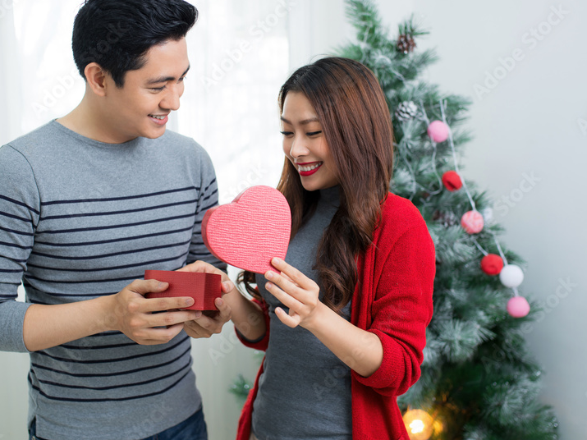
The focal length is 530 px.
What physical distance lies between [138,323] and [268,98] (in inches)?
68.5

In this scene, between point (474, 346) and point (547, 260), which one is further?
point (547, 260)

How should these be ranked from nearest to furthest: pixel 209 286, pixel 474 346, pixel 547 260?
1. pixel 209 286
2. pixel 474 346
3. pixel 547 260

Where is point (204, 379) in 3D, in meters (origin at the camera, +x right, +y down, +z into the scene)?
(-0.42, 0.75, 2.50)

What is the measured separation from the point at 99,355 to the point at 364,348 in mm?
617

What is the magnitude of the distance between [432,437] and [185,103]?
1751 millimetres

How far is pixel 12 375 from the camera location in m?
2.19

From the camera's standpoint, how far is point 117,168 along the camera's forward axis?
122 cm

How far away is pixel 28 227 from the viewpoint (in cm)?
110

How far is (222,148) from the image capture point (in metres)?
2.48

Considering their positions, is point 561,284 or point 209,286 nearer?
point 209,286

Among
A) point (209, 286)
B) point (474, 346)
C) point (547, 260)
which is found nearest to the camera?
point (209, 286)

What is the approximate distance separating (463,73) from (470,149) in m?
0.38

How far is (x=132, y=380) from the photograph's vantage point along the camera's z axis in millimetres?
1233

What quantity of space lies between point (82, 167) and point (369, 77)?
2.22 ft

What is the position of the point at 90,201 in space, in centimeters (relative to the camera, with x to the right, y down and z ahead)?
(-45, -4, 117)

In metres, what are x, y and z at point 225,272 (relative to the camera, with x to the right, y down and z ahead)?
(-0.18, 0.14, 1.40)

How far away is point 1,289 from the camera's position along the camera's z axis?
109cm

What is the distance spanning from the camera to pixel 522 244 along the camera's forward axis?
2.34 meters

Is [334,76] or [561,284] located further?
[561,284]

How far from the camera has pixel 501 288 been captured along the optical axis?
2009 mm

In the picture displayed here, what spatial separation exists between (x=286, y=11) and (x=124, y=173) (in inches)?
65.0

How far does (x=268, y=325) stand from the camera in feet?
4.56
